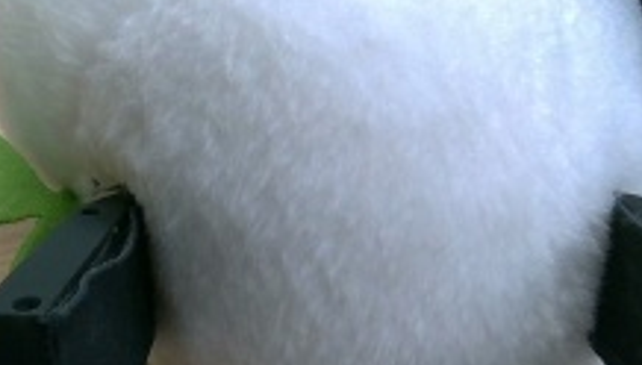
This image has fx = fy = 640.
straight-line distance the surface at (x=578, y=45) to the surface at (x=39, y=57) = 3.1 inches.
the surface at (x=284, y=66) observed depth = 3.6 inches.
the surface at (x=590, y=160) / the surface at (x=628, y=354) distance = 1.0 inches.
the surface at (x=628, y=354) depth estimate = 3.2 inches.
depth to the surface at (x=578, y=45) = 3.8 inches.
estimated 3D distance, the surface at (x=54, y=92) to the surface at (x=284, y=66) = 1.3 inches.
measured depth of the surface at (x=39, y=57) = 3.7 inches.
